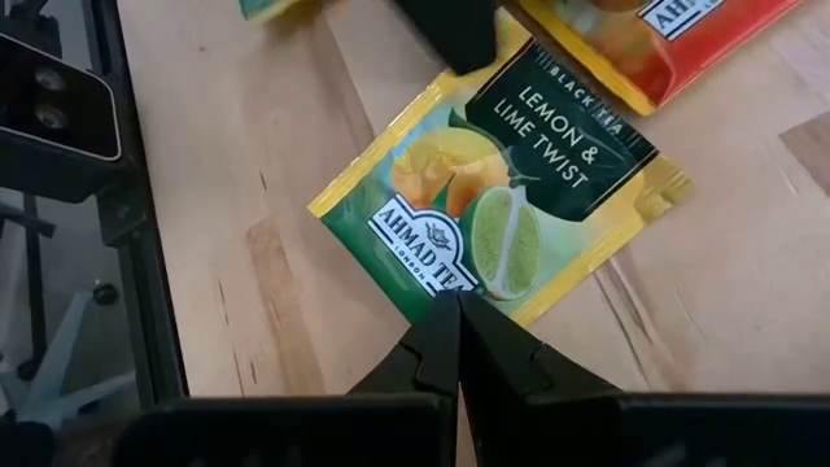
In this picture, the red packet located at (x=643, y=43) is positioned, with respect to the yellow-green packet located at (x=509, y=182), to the right.
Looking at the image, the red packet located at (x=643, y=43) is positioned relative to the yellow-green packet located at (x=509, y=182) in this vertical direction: up.
